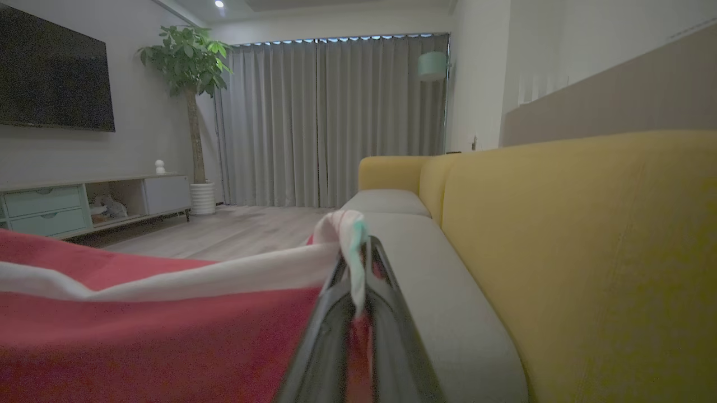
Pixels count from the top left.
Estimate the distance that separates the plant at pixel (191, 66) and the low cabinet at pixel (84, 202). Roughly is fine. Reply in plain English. About 1.6 metres, straight-line.
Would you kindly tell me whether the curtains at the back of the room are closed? Yes, they are closed.
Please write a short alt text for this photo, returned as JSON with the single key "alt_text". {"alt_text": "A gripper holding a red and white cloth beside a sofa in a living room"}
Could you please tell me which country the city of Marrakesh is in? Marrakesh is in Morocco.
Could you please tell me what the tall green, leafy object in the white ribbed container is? It is a potted plant with a tall trunk.
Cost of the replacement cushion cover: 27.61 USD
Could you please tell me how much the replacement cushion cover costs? The replacement cushion cover costs 27.61 USD.
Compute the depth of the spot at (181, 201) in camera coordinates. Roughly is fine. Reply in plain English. Depth: 2.6 metres.
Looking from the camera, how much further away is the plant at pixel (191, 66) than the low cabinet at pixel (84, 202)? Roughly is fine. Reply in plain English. By about 0.8 metres.
